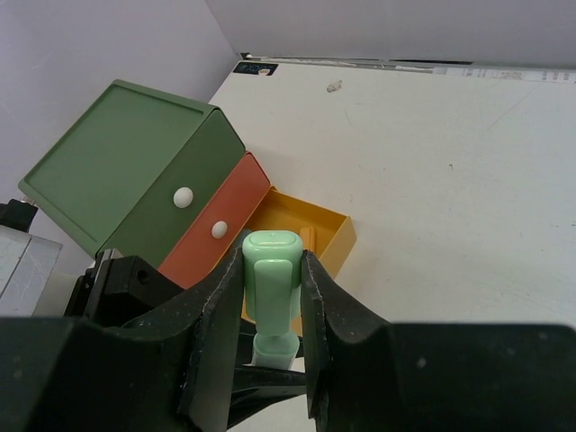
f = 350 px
1. Give the depth of the spot at x=173, y=291 relative to the camera. [cm] Round it.
About 18 centimeters.
2. Give the depth of the spot at x=472, y=184 relative to the camera. [cm] Round it.
About 45 centimeters.
3. Give the depth of the spot at x=474, y=92 relative to the camera. [cm] Round it.
About 52 centimeters.
4. Give the depth of the spot at x=301, y=410 relative to the camera. [cm] Round it.
About 39 centimeters.
5. Give the depth of the spot at x=186, y=328 relative to the camera. [cm] Round it.
About 7 centimeters.
6. Give the depth of the spot at x=456, y=370 relative to the camera. [cm] Round it.
About 3 centimeters.
7. distance from camera to the spot at x=242, y=49? [cm] Round it.
That's 80 centimeters.
8. Find the distance between the spot at x=186, y=328 and the spot at x=472, y=184. [cm] Round it.
My estimate is 46 centimeters.
